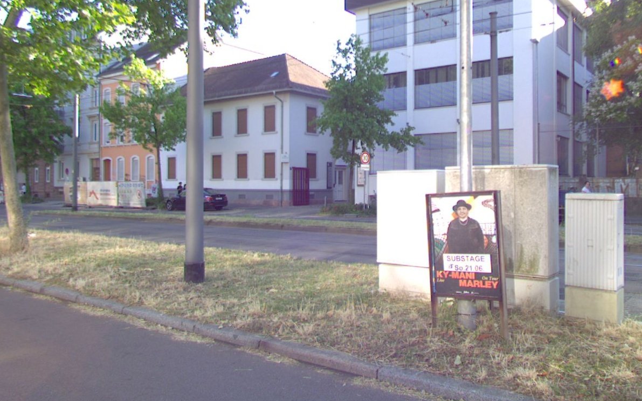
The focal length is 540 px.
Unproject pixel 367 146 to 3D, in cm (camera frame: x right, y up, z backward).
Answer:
(250, 279, -2815)

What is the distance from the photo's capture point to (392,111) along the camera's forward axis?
3193 cm

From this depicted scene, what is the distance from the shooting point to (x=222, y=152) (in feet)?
136

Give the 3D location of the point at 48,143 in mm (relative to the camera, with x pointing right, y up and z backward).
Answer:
(-24156, 4956, -49338)

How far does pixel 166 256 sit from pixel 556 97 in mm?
26442

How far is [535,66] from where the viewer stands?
88.1ft

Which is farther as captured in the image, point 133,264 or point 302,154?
point 302,154

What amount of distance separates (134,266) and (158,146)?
31911mm

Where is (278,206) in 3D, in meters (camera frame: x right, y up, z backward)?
(-2.85, -0.38, -37.51)

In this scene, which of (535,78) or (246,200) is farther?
(246,200)

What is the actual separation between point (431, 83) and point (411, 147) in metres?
4.91

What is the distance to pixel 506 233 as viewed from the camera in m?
4.25

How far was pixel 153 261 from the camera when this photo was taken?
30.0ft

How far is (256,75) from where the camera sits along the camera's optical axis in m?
42.7

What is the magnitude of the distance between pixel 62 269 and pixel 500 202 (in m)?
6.85

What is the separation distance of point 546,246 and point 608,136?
76.0ft

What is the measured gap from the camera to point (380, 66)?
89.5ft

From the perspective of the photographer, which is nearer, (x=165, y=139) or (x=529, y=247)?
(x=529, y=247)

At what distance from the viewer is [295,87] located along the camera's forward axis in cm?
3699

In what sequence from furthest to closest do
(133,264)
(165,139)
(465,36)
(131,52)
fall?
(165,139) > (131,52) > (133,264) > (465,36)

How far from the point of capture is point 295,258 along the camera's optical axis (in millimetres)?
11750

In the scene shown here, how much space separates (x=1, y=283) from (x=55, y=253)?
6.26 feet

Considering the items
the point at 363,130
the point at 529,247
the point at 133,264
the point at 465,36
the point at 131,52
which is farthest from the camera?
the point at 363,130
